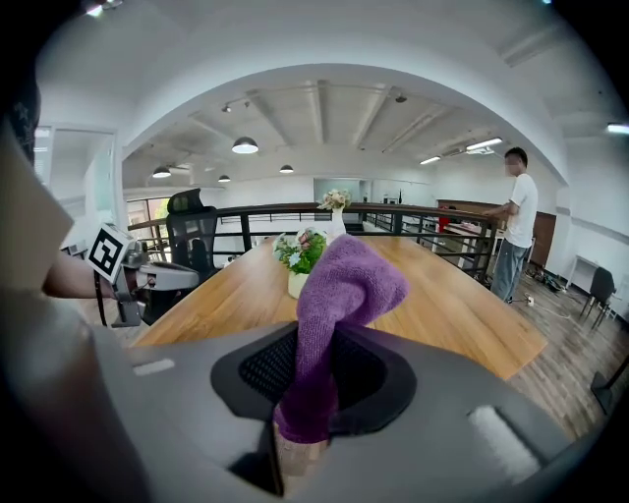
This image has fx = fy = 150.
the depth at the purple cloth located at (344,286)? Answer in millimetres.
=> Maybe 99 mm.
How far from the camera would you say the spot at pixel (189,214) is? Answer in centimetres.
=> Depth: 88.6 cm.
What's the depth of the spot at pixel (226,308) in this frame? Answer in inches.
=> Somewhere near 13.1 in.
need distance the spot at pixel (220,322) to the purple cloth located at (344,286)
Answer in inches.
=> Straight line: 13.4 in.
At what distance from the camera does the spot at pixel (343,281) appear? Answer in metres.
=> Roughly 0.100 m.
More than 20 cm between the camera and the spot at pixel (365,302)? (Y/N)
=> N.
